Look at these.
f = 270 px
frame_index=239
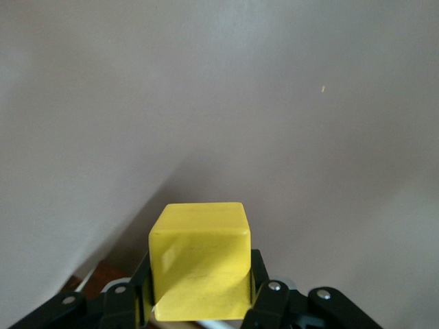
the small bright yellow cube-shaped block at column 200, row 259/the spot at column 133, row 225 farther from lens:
The spot at column 133, row 225
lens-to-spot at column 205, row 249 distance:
0.126 metres
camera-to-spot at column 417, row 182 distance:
0.477 metres
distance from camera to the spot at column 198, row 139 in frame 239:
0.426 metres
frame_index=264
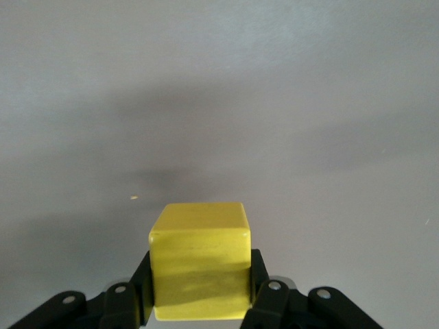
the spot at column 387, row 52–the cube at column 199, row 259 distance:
0.289 metres
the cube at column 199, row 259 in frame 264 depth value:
0.126 metres
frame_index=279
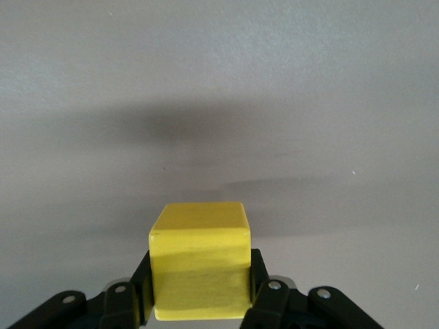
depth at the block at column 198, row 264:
0.127 metres
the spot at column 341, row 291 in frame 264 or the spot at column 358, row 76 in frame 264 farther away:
The spot at column 341, row 291 in frame 264
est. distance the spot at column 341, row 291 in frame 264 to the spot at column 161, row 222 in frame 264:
0.369 metres
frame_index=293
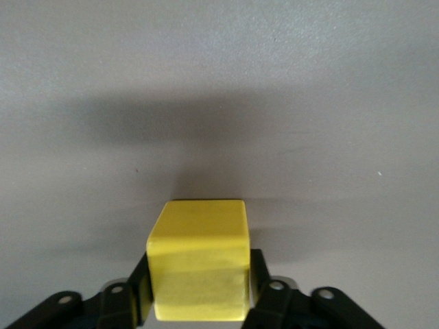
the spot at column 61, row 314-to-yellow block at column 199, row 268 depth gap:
0.031 metres
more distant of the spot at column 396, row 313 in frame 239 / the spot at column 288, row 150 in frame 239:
The spot at column 396, row 313 in frame 239
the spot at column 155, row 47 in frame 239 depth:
0.390 metres
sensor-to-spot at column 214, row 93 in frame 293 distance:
0.147 metres
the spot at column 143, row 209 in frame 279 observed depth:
0.218 metres
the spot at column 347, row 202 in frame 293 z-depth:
0.165 metres
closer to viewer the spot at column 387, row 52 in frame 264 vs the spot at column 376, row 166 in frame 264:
The spot at column 387, row 52 in frame 264
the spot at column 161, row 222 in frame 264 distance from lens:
0.136 metres
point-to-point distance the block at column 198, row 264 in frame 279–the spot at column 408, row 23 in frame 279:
0.199 metres
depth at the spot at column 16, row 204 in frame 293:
0.173 metres
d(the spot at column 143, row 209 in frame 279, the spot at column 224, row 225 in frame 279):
0.109 metres
